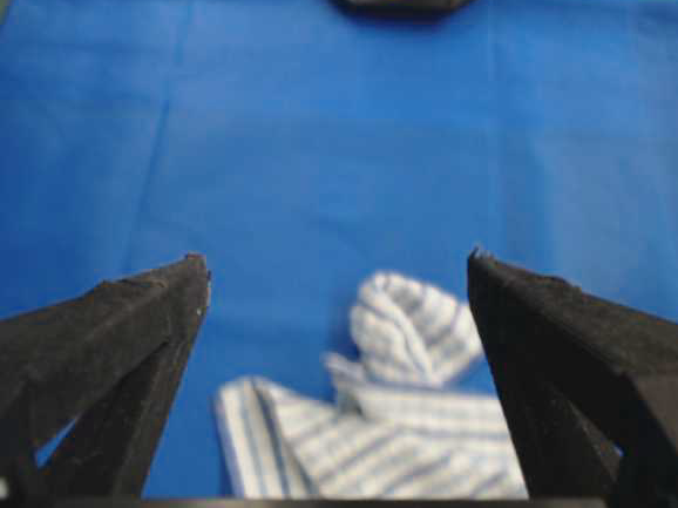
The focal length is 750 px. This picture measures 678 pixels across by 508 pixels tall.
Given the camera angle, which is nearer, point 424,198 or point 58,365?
point 58,365

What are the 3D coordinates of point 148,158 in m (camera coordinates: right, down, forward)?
(-0.145, -0.072, 0.563)

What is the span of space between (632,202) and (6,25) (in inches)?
20.65

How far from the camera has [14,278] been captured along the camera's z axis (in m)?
0.508

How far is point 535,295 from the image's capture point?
128mm

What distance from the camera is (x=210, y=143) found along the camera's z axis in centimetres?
57.0

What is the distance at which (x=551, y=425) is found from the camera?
130 mm

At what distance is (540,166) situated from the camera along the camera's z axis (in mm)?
567

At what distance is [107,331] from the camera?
0.113m

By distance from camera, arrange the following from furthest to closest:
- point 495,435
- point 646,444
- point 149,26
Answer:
point 149,26, point 495,435, point 646,444

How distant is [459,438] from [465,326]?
0.231ft

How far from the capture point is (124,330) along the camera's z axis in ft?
0.391

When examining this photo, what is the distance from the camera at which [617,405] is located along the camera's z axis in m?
0.091

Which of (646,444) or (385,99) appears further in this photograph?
(385,99)

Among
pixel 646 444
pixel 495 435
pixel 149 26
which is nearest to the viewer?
pixel 646 444

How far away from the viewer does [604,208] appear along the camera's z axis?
0.551 meters

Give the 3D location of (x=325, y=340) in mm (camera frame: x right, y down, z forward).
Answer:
(-9, 57, 491)

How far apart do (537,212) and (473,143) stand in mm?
74

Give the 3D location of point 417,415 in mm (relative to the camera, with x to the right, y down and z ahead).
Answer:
(47, 98, 455)

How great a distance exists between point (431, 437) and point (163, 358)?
332 millimetres

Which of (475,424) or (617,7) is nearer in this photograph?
(475,424)

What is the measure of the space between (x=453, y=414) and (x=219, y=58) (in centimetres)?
34.1

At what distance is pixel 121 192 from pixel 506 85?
0.313m
